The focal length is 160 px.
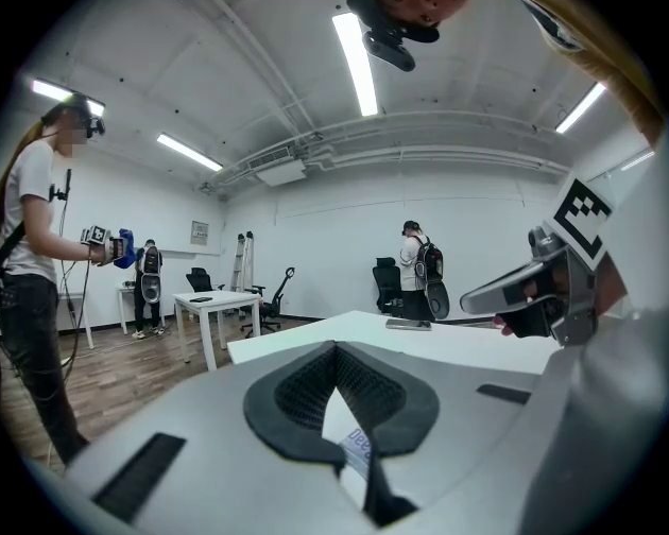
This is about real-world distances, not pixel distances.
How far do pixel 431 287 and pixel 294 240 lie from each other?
259.5cm

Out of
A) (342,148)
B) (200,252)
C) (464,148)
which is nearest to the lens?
(464,148)

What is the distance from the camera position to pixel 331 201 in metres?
3.019

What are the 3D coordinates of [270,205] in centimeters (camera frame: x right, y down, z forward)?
(-149.6, -144.6, 344.8)

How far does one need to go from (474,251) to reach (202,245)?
226.44 inches

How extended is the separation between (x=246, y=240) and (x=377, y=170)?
3178mm

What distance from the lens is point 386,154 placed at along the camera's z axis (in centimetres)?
226.0

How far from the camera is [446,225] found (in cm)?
238.1

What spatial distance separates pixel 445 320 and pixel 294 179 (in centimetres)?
389.2

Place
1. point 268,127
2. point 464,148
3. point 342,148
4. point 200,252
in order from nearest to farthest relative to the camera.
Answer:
point 464,148 < point 268,127 < point 342,148 < point 200,252

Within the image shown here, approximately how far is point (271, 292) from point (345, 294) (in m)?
1.642

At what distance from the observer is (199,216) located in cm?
314.7

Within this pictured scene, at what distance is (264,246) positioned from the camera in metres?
3.431

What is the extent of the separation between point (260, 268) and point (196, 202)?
2360mm

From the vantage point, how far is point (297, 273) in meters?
3.171

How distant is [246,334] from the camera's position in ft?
7.554

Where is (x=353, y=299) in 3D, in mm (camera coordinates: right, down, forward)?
(334, 585, 2842)

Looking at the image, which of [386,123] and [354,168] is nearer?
[386,123]

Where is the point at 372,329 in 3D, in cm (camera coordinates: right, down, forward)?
(13.3, 22.1, 54.1)

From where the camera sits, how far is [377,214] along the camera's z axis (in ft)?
9.044

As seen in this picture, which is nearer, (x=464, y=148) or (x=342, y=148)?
(x=464, y=148)

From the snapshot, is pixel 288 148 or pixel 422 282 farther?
pixel 288 148

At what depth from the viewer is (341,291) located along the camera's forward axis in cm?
290.6
